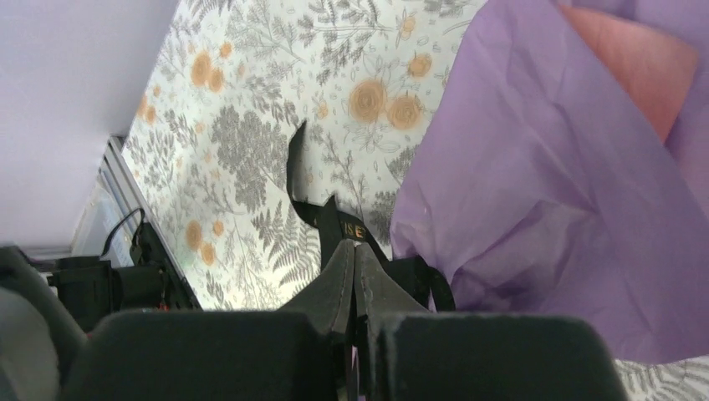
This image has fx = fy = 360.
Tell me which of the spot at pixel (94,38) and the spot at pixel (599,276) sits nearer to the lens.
the spot at pixel (599,276)
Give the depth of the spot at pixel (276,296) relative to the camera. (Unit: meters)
~0.384 m
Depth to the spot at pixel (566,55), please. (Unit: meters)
~0.160 m
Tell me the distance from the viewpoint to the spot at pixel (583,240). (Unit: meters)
~0.171 m
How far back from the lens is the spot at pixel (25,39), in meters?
~0.477 m
